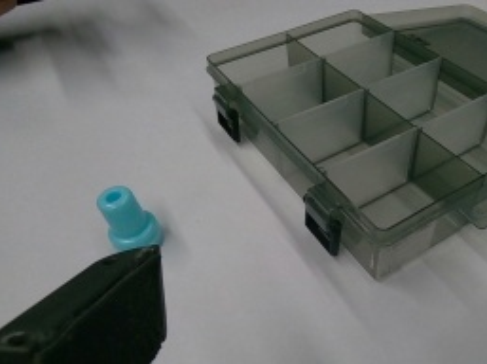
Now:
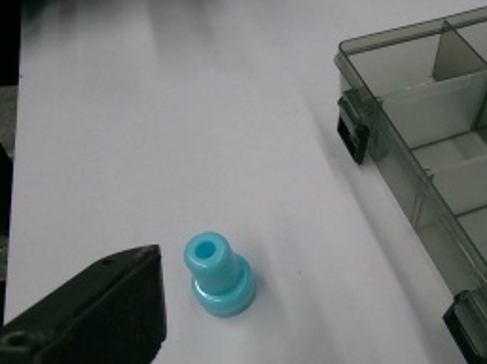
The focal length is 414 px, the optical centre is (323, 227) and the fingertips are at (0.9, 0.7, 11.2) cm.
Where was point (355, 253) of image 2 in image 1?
[240, 201]
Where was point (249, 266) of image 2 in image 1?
[155, 218]
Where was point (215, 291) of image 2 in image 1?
[126, 234]
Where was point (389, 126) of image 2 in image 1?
[251, 106]
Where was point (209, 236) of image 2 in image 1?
[115, 188]
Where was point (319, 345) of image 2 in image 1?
[217, 264]
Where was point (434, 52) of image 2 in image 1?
[286, 57]
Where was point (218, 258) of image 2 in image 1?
[124, 201]
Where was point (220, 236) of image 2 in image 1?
[124, 188]
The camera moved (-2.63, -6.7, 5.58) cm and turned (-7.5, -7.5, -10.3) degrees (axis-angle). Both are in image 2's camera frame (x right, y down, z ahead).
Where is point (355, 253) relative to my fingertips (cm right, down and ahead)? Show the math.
In image 1: (240, 201)
Lens distortion: small
With the camera's turn undone = (240, 201) rotated by (7.5, 7.5, 10.3) degrees = (305, 137)
Shift in y = 137 - 253 = -116 px
Pixels from centre = 137 - 227 = -90 px
Depth = (focal length * move down - pixels from centre * move ahead) / shift = (414 * (-6.7) - (-90) * 5.58) / (-116) = (-2773.8 - (-502.2)) / (-116) = -2271.6 / (-116) = 19.6 cm
Right of the camera = (x - centre x) * depth / focal length = (355 - 323) * 19.6 / 414 = 1.5 cm
Down from the camera = (y - centre y) * depth / focal length = (253 - 227) * 19.6 / 414 = 1.2 cm
Offset = (right, down, depth) - fingertips = (1.5, 1.2, 19.6) - (0.9, 0.7, 11.2) = (0.6, 0.5, 8.4) cm
Between the fingers? no
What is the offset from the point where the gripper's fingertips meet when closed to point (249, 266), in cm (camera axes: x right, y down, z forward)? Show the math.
In image 1: (155, 218)
Lens distortion: small
With the camera's turn undone = (155, 218) rotated by (7.5, 7.5, 10.3) degrees = (222, 141)
Shift in y = 141 - 266 = -125 px
Pixels from centre = 141 - 227 = -86 px
Depth = (focal length * move down - pixels from centre * move ahead) / shift = (414 * (-6.7) - (-86) * 5.58) / (-125) = (-2773.8 - (-479.88)) / (-125) = -2293.92 / (-125) = 18.4 cm
Right of the camera = (x - centre x) * depth / focal length = (249 - 323) * 18.4 / 414 = -3.3 cm
Down from the camera = (y - centre y) * depth / focal length = (266 - 227) * 18.4 / 414 = 1.7 cm
Offset = (right, down, depth) - fingertips = (-3.3, 1.7, 18.4) - (0.9, 0.7, 11.2) = (-4.2, 1.0, 7.2) cm
Between the fingers? no
